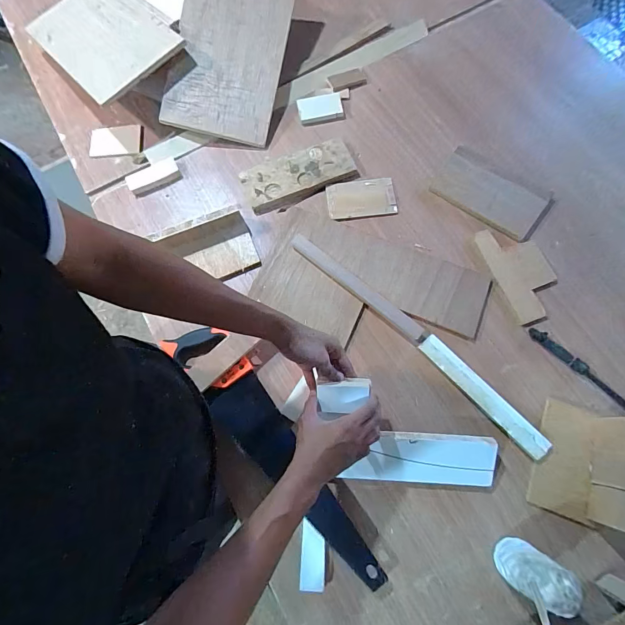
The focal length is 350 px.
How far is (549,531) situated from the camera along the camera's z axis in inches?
22.21

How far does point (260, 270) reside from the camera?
2.319ft

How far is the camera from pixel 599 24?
1.752 meters

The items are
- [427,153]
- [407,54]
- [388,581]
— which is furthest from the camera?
[407,54]

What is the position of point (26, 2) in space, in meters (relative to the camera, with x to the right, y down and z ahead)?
(-0.758, -0.820, 0.936)

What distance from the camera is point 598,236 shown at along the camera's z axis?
28.23 inches

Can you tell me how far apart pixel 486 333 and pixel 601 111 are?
604 millimetres

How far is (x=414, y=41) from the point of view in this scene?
2.847 feet

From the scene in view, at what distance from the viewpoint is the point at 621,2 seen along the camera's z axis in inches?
72.04

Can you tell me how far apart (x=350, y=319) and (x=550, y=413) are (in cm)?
38.0

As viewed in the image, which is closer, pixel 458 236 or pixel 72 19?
pixel 458 236

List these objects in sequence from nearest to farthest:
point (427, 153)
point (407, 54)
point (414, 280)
point (414, 280)
point (427, 153)
point (407, 54)

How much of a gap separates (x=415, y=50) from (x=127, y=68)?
0.661 metres

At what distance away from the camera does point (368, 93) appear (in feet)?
2.696

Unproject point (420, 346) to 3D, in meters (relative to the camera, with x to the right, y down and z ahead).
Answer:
(0.198, 0.062, 0.649)

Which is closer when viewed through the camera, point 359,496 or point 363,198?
point 359,496

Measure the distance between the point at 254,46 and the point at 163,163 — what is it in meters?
0.329

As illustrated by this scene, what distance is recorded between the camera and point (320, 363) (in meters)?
0.516

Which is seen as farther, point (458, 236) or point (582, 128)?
point (582, 128)

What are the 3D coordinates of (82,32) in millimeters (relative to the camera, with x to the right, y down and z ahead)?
(-507, -618, 779)

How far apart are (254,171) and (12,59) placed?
215.4 centimetres

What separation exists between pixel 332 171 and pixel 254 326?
44.0cm

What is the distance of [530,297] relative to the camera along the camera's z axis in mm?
671
